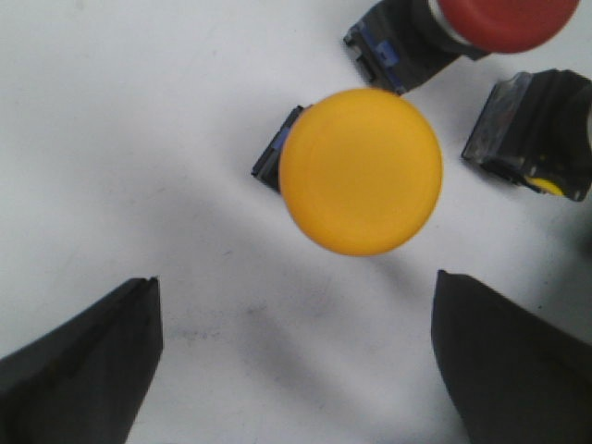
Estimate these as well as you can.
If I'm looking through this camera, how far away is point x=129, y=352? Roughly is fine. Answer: 4 inches
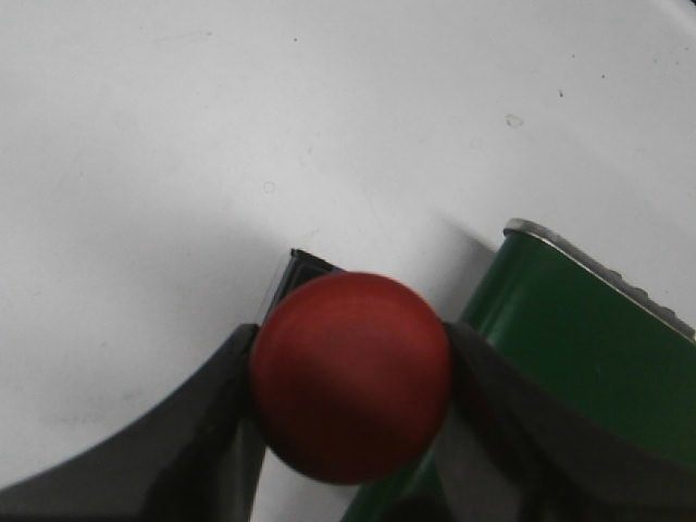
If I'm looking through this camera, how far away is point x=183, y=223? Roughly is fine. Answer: 9 inches
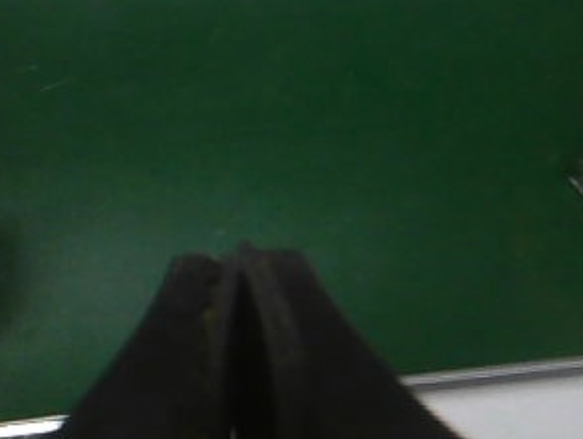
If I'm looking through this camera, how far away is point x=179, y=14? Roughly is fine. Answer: 13 inches
